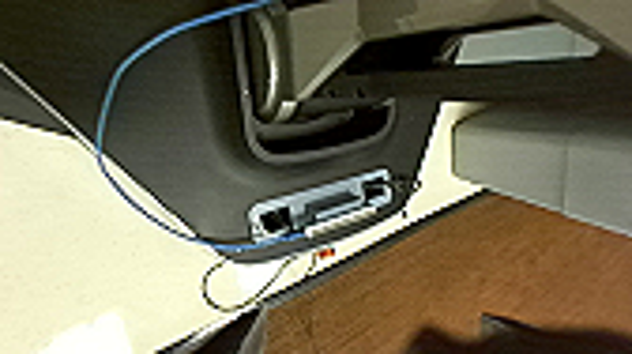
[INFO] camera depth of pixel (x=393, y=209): 526 mm
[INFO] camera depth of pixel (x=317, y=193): 453 mm
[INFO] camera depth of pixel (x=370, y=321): 1063 mm
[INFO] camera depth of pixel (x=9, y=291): 589 mm
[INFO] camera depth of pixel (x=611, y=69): 173 mm
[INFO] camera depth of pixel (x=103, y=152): 329 mm
